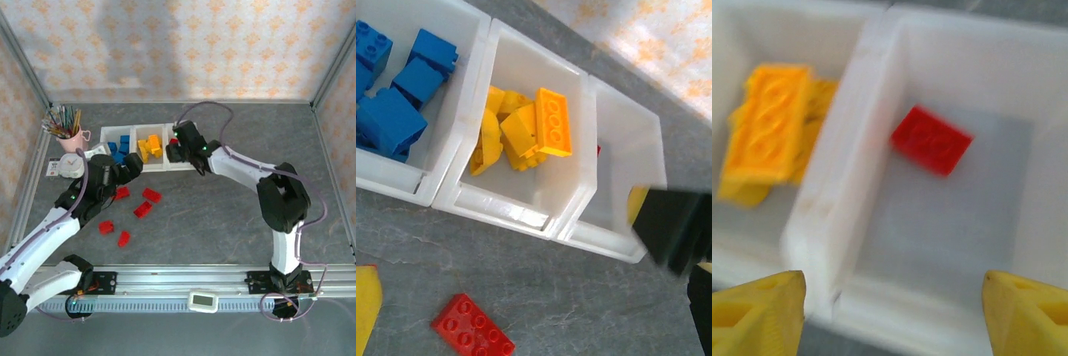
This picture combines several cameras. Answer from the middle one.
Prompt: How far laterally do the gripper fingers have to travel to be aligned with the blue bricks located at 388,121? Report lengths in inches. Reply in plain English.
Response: The lateral move that lines the hand up with the blue bricks located at 388,121 is 4.2 in to the left.

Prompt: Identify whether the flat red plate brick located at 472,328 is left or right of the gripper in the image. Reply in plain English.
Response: Relative to my fingers, the flat red plate brick located at 472,328 is on my left.

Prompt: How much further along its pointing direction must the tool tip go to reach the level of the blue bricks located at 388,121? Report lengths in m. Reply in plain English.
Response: For the fingertips to be even with the blue bricks located at 388,121, the arm must advance 0.150 m.

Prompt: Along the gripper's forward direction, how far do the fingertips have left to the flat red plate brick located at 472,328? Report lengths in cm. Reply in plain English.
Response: The forward offset of the flat red plate brick located at 472,328 from the gripper's fingertips along the gripper's pointing direction is 9.5 cm.

